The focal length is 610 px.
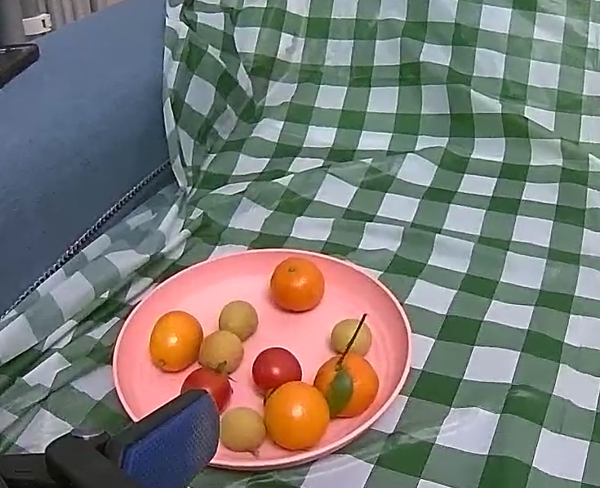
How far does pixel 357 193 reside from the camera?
1.865ft

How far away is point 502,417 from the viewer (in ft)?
1.13

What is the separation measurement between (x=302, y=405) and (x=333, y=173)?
0.950 feet

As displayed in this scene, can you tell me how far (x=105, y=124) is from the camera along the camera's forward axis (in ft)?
1.63

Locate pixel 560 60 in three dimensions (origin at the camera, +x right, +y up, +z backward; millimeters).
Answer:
(273, 201, -594)

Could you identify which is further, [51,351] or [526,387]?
[51,351]

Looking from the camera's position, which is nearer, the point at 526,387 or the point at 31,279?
the point at 526,387

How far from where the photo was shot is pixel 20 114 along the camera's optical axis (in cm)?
44.0

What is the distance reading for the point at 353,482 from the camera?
32.7 cm

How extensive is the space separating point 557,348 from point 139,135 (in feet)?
1.29

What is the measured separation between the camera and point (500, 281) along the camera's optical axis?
458mm

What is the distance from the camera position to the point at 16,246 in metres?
0.42

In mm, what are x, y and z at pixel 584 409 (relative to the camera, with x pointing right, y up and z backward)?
(175, -105, -343)

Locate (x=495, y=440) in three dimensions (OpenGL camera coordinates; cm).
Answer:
(11.1, -11.6, -33.2)

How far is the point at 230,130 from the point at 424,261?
28.2 cm

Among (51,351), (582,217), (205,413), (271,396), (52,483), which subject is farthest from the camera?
(582,217)

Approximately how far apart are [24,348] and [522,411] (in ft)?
1.08

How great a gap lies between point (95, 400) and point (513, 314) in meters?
0.30

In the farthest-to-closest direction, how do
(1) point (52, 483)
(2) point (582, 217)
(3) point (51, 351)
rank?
(2) point (582, 217) → (3) point (51, 351) → (1) point (52, 483)

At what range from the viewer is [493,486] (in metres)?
0.31

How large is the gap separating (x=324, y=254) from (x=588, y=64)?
358 millimetres

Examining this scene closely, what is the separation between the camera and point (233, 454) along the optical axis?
342mm

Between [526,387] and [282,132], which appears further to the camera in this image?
[282,132]
